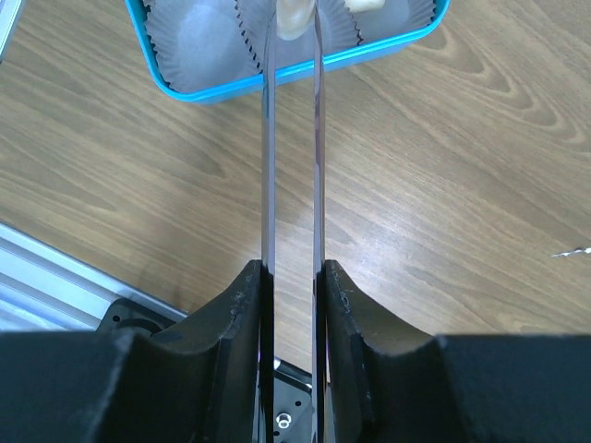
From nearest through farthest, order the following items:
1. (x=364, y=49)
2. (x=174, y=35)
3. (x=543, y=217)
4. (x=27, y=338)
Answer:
1. (x=27, y=338)
2. (x=364, y=49)
3. (x=174, y=35)
4. (x=543, y=217)

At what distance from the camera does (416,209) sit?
0.305 m

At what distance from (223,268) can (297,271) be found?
6.4 cm

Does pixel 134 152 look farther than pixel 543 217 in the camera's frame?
No

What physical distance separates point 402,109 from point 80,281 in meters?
0.301

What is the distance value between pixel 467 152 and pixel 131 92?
26.8 centimetres

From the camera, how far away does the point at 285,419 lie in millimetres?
348

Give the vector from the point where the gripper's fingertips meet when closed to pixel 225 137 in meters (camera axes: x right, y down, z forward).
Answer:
(-0.055, -0.085, 0.131)

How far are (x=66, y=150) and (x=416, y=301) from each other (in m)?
0.318

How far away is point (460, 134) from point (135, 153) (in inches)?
10.18

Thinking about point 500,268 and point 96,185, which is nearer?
point 96,185

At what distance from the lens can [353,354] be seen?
71mm

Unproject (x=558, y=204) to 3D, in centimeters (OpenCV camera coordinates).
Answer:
(22.6, -1.7, 31.1)

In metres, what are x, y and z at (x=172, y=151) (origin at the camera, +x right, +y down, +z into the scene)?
(-0.099, -0.057, 0.281)

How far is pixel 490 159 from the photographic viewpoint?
297 millimetres

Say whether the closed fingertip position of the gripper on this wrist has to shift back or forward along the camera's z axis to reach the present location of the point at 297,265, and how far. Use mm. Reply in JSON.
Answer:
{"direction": "forward", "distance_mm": 163}

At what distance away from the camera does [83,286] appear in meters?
0.305

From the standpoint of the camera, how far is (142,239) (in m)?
0.298

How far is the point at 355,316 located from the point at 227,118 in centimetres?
22.6

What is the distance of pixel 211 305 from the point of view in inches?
3.78

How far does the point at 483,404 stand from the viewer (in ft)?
0.100

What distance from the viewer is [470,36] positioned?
270mm

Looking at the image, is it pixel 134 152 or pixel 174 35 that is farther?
pixel 134 152

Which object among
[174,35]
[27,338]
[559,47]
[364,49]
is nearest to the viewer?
[27,338]

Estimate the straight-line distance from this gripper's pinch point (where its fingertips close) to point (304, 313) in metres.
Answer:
0.187

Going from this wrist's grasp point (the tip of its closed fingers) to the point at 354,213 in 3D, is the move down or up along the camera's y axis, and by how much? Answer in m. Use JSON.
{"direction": "up", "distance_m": 0.027}

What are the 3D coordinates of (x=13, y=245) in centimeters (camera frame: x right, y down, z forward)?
(-23.3, 1.8, 29.2)
